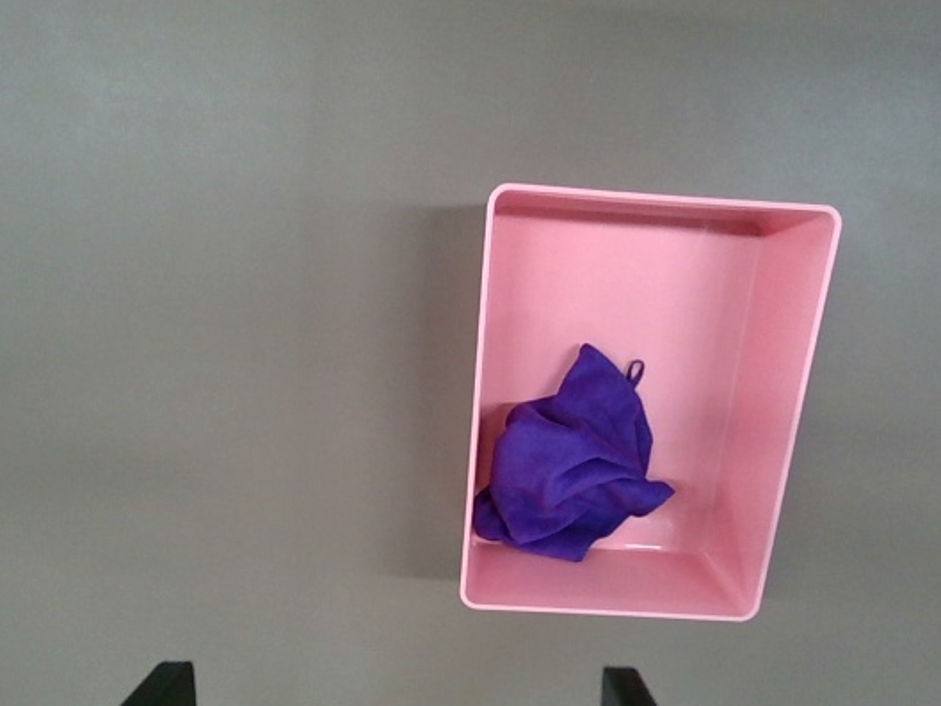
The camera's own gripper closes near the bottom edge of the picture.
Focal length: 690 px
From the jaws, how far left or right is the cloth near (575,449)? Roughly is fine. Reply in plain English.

Estimate: 11cm right.

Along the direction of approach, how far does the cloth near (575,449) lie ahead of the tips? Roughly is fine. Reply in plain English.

39cm in the pointing direction.

